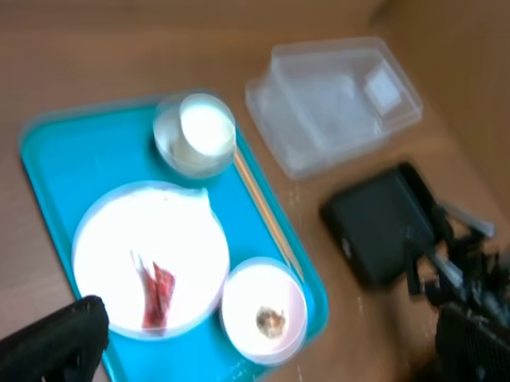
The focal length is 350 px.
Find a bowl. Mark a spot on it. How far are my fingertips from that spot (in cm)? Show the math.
Where the fingertips would meet: pixel (269, 313), depth: about 9.5 cm
Bowl: pixel (264, 288), depth: about 47.0 cm
Ahead = object depth - fingertip depth = 47.0 - 9.5 = 37.5 cm
Right of the fingertips: about -1.1 cm
Down from the fingertips: about 9.7 cm
Total distance = sqrt(ahead^2 + right^2 + down^2) = sqrt(37.5^2 + (-1.1)^2 + 9.7^2) = 38.7 cm
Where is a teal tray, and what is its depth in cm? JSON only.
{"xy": [88, 150], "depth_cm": 46.1}
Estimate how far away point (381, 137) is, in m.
0.770
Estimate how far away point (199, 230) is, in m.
0.470
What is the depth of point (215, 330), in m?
0.444
